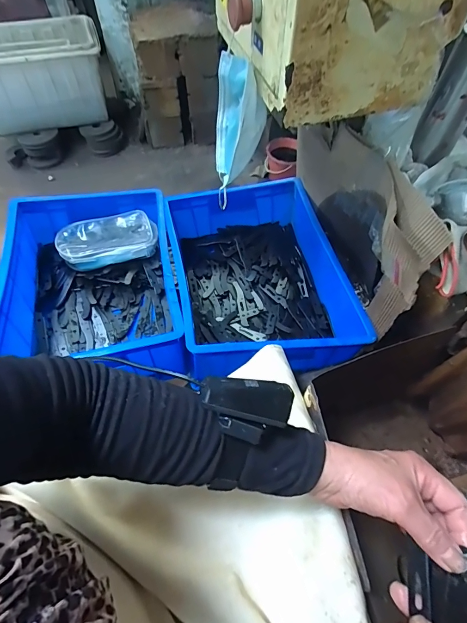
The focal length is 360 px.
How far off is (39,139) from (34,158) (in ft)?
0.47

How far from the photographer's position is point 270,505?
38.4cm

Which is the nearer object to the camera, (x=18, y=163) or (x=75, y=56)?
(x=75, y=56)

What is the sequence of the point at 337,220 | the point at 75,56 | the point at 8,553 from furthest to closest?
1. the point at 75,56
2. the point at 337,220
3. the point at 8,553

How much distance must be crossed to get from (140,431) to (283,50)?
0.40m

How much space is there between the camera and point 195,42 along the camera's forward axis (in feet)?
6.01

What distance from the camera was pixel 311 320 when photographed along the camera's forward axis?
2.331 ft

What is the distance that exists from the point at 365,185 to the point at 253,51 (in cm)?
26.1

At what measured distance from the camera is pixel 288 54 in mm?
369

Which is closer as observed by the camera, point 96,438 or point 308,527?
point 96,438

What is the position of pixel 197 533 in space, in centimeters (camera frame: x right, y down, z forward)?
(-3.8, 23.1, 37.5)

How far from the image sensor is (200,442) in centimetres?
28.2

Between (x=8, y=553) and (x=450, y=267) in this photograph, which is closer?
(x=8, y=553)

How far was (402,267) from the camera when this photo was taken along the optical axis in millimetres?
483

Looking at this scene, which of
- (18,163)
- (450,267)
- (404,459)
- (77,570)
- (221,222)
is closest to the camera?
(77,570)

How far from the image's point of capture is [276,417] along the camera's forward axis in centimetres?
27.9

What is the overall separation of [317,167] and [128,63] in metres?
1.89

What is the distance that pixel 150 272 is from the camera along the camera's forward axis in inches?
30.29

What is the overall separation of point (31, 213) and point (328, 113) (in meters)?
0.62

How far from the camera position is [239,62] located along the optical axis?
1.540 ft

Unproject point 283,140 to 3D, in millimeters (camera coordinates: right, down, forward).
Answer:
(264, -897, 1896)

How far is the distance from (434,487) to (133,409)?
0.25m

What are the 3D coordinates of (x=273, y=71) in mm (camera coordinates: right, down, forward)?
(46, -273, 410)
